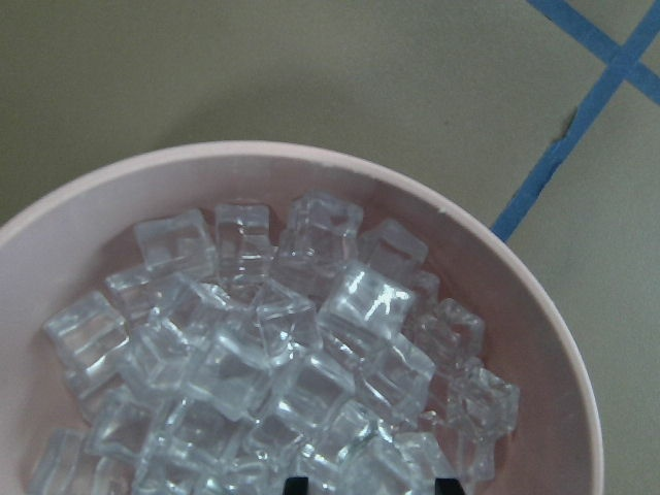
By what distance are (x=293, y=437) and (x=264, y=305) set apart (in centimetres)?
4.8

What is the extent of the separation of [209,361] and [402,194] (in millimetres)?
92

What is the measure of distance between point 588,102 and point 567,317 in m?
0.102

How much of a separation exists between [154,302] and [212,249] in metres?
0.029

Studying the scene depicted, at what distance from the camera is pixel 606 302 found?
23.4 centimetres

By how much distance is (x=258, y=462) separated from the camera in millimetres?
170

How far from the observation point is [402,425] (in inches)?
6.97

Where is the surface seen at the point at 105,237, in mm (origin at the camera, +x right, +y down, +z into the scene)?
(-77, -3, 162)

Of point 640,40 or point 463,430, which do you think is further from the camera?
point 640,40

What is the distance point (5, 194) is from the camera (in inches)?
8.47

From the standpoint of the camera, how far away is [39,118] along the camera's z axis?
0.694ft

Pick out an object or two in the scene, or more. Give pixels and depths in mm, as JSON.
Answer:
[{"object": "pink bowl", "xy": [537, 310], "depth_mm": 131}]

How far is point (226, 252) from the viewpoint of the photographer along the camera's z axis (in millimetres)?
179

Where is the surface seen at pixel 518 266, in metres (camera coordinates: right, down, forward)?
(0.050, 0.005, 0.127)

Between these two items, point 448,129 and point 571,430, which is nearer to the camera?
point 571,430

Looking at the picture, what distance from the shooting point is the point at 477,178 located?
223 mm

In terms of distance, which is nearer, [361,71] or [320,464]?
[320,464]

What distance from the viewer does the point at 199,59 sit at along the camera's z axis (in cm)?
21.1
